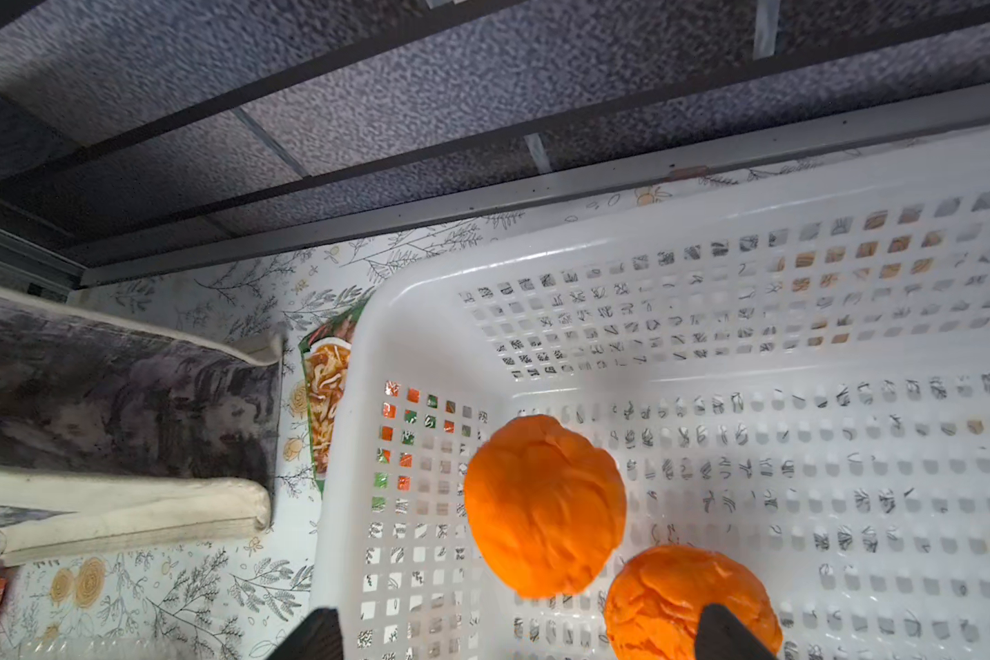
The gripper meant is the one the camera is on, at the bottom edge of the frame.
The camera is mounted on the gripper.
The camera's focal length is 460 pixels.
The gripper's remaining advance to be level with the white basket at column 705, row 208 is 12.6 cm.
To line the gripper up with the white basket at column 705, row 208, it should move 7.4 cm right and 5.9 cm up.
